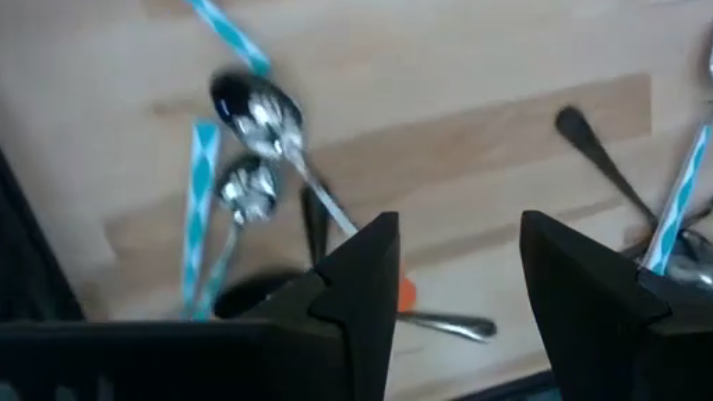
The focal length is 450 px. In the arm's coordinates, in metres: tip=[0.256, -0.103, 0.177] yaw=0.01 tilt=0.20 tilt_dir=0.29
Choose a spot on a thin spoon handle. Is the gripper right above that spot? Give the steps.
Thin spoon handle: at (466, 326)
Going straight down, the gripper lands at: (379, 101)
Error right in the picture ≈ 0.061 m
Error up in the picture ≈ -0.175 m
Picture right, in the arm's axes = (cos(yaw), sin(yaw)) = (cos(0.01), sin(0.01)) = (1.000, 0.010)
Picture up, in the arm's axes = (-sin(yaw), cos(yaw)) = (-0.010, 1.000)
Move = error right × picture right + error up × picture up = 0.061 × (1.000, 0.010) + (-0.175) × (-0.010, 1.000) = (0.063, -0.174) m
New position = tip + move = (0.256, -0.103) + (0.063, -0.174) = (0.319, -0.277) m
Distance to move = √(0.063² + (-0.174)²) = 0.185 m
Lined up (within 0.02 m)? 0.185 ≥ 0.02, so no
